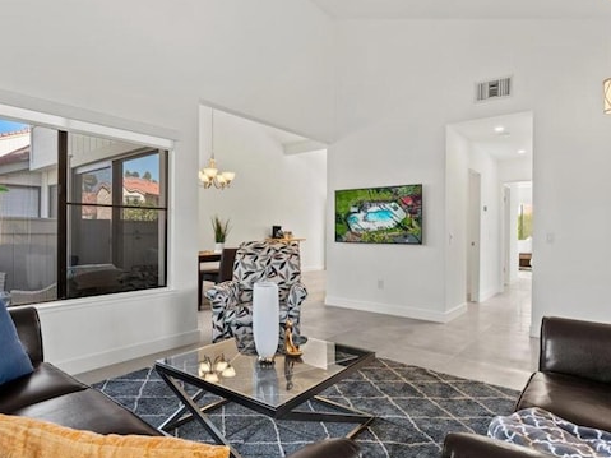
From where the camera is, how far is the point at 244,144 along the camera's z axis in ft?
29.1

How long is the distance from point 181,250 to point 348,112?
3298 mm

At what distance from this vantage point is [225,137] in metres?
8.47

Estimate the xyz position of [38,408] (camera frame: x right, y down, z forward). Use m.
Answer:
(-1.03, 0.69, 1.55)

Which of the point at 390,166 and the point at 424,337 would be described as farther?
the point at 390,166

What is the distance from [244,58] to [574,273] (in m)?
4.26

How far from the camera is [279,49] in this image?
4997mm

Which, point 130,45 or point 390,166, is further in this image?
point 390,166

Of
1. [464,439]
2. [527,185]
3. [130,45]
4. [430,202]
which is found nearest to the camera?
[464,439]

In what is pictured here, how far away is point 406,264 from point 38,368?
430 cm

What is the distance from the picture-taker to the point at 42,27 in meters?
2.95

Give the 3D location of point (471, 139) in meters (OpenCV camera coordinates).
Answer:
(2.40, -1.30, 5.78)

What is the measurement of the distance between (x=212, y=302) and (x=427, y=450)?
202cm

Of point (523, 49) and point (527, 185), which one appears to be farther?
point (527, 185)

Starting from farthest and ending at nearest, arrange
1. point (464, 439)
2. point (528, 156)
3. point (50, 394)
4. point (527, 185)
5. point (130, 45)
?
1. point (527, 185)
2. point (528, 156)
3. point (130, 45)
4. point (50, 394)
5. point (464, 439)

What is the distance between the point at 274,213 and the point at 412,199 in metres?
4.88

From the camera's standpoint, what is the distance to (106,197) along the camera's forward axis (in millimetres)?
3603

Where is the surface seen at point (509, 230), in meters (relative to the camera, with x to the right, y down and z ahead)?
(4.15, 0.02, 8.13)

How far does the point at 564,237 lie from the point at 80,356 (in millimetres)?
4755

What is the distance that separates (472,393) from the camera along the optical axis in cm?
283

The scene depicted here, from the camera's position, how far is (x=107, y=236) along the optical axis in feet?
11.9

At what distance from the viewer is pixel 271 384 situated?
1913 millimetres

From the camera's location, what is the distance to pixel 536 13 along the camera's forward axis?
4195mm
